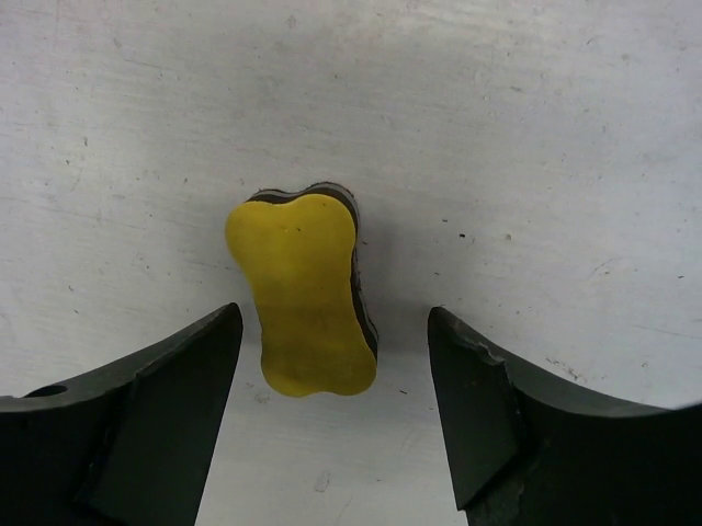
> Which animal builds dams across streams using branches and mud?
The beaver
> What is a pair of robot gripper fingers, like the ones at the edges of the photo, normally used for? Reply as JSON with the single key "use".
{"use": "grasping and holding objects"}
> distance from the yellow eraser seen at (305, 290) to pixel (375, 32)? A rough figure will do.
about 3 inches
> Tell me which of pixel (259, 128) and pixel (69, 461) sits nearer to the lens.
pixel (69, 461)
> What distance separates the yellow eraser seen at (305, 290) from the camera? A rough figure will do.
about 5 inches
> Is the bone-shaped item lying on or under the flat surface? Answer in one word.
On
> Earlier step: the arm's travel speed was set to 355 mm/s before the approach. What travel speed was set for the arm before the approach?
355 mm/s
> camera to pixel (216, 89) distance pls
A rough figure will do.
about 5 inches
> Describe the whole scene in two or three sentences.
A yellow, bone-shaped piece with dark layers beneath its top lies on a pale, scuffed surface. Two black gripper fingers reach in from the lower left and lower right corners. Small dark specks and scratches are scattered across the surface.
